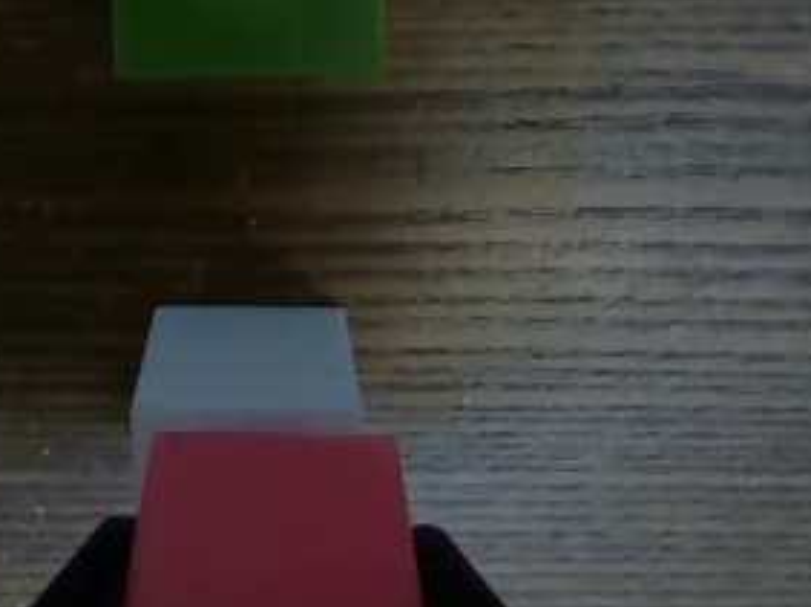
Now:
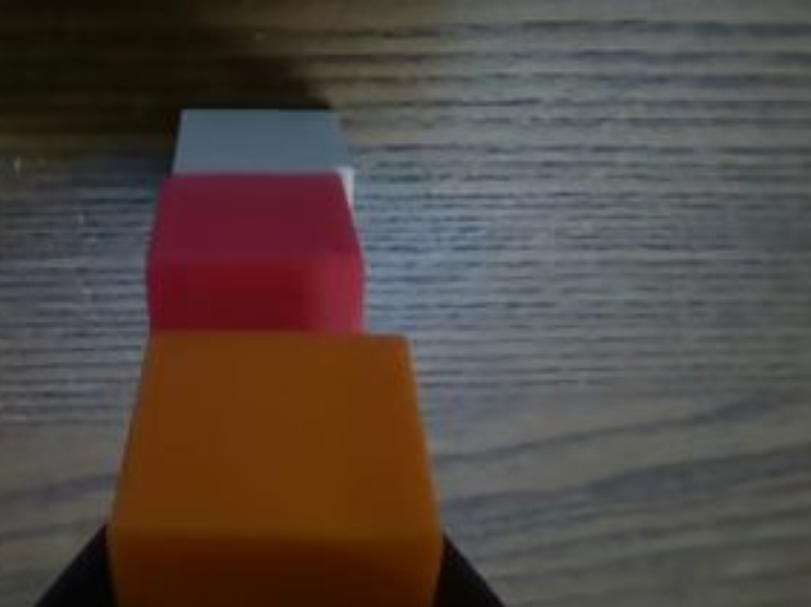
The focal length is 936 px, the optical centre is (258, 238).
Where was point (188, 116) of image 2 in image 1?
[162, 315]
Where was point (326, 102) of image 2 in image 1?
[332, 298]
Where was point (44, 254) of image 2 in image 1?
out of view
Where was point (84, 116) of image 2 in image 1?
[38, 309]
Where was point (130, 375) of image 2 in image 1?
hidden
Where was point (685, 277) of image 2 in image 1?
[772, 505]
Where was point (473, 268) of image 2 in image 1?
[510, 492]
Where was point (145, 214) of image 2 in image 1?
[110, 418]
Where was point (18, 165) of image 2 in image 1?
out of view
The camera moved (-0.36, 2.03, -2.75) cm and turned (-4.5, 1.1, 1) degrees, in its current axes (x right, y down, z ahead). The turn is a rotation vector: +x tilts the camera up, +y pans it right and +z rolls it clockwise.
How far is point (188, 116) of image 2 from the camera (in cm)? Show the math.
Same point in image 1: (162, 315)
Lens distortion: small
Without the rotation = (162, 315) rotated by (4.5, -1.1, -1) degrees = (145, 243)
Disparity in y = 243 − 116 = 127 px
Pixels from centre = 243 − 238 = 5 px
Depth = (focal length × move down − pixels from centre × move ahead) / disparity = (936 × 2.03 − 5 × (-2.75)) / 127 = (1900.08 − (-13.75)) / 127 = 1913.83 / 127 = 15.1 cm
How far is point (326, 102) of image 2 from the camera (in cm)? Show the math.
Same point in image 1: (332, 298)
Lens distortion: small
Without the rotation = (332, 298) rotated by (4.5, -1.1, -1) degrees = (314, 223)
Disparity in y = 223 − 102 = 121 px
Pixels from centre = 223 − 238 = -15 px
Depth = (focal length × move down − pixels from centre × move ahead) / disparity = (936 × 2.03 − (-15) × (-2.75)) / 121 = (1900.08 − 41.25) / 121 = 1858.83 / 121 = 15.4 cm
